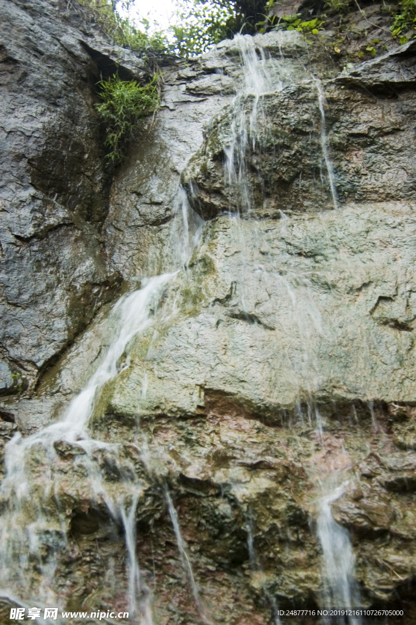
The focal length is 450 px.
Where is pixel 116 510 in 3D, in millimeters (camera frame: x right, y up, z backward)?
(-601, -1301, -2965)

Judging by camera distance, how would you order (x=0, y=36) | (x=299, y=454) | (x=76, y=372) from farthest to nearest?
(x=0, y=36) > (x=76, y=372) > (x=299, y=454)

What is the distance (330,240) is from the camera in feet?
14.4

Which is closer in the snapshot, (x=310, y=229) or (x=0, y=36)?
(x=310, y=229)

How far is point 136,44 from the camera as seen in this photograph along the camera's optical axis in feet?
23.6

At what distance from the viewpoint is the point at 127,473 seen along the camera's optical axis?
10.0ft

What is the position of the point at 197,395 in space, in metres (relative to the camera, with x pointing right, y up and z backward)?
(-0.08, -0.61, -3.33)

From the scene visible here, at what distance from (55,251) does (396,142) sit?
388cm

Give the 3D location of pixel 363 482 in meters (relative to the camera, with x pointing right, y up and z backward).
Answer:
(1.01, -1.11, -2.95)

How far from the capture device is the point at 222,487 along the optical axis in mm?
2885

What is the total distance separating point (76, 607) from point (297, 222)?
3.72 meters

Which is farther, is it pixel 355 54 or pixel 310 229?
pixel 355 54

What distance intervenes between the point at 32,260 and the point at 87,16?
436cm

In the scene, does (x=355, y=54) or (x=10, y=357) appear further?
(x=355, y=54)

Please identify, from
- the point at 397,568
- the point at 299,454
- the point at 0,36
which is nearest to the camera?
the point at 397,568

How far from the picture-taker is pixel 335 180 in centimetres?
481

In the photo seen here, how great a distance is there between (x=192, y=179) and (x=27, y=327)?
2.35 meters

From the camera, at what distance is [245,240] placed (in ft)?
14.7

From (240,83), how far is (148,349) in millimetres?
4815

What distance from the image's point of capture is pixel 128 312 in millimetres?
4648

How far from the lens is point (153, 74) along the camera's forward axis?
704 centimetres

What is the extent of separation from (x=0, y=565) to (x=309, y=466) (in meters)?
2.14

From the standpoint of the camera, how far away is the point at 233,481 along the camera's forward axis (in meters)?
2.89
